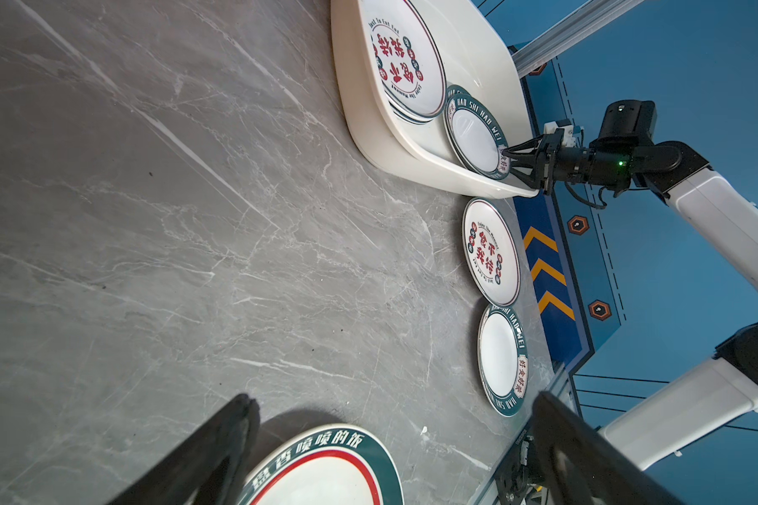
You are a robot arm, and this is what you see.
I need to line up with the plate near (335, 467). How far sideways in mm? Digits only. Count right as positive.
-53
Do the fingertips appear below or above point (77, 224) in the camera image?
below
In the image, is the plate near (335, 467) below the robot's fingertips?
yes
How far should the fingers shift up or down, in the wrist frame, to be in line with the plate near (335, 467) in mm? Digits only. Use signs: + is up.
-203
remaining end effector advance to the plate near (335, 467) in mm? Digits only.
90
